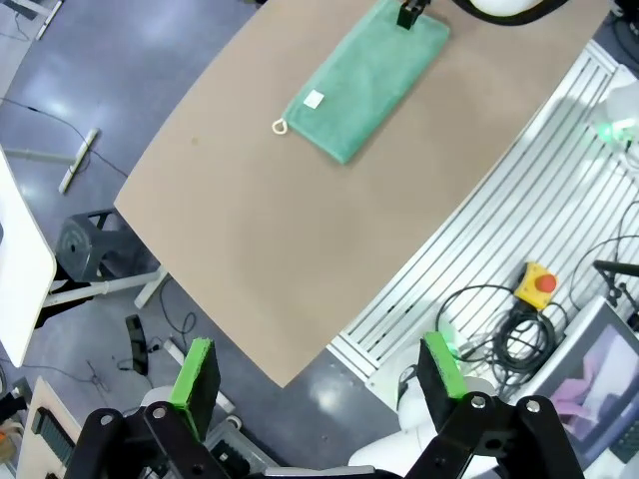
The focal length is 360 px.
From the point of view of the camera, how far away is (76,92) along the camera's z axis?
192.2cm

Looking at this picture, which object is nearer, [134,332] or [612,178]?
[612,178]

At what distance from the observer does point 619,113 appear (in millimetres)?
585

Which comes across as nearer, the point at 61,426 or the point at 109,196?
the point at 61,426

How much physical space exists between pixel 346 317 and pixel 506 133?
1.521 feet

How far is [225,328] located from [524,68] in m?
0.816

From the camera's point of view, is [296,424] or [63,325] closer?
[296,424]

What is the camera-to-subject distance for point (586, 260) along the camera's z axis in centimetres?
68.4

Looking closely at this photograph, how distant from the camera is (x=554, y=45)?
54.9 cm

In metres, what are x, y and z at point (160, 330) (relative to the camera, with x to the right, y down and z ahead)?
(-0.869, 0.464, 1.824)

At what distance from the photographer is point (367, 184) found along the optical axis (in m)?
0.656

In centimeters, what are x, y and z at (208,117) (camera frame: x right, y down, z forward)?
(-23.8, -27.8, 72.4)

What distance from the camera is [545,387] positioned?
25.89 inches

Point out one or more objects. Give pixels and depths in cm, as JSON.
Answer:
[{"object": "long towel", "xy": [363, 80], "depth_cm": 64.4}]

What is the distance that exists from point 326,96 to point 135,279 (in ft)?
4.358

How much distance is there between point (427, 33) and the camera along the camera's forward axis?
23.97 inches

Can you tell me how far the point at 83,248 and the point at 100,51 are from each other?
4.732 feet

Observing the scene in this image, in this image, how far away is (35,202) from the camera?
2.059m
